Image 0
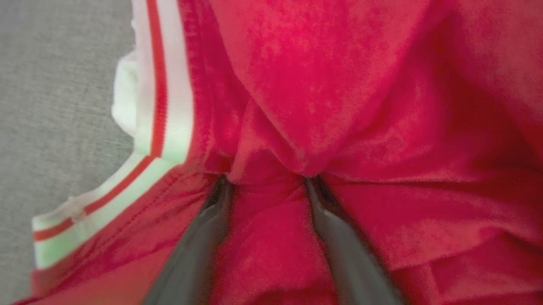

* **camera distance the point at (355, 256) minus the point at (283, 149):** -0.023 metres
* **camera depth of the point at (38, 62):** 0.089 metres
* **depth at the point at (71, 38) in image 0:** 0.092 metres
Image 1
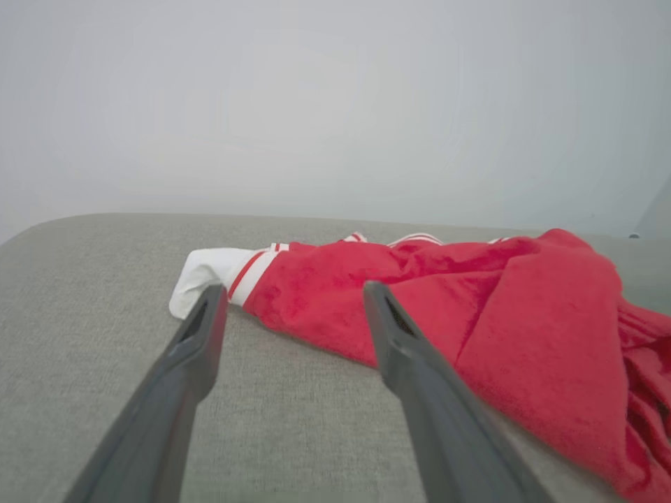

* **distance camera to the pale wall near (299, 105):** 0.468 metres
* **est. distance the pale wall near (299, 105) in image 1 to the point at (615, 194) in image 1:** 0.562 metres
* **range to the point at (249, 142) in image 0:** 0.084 metres
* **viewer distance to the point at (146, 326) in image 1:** 0.254 metres
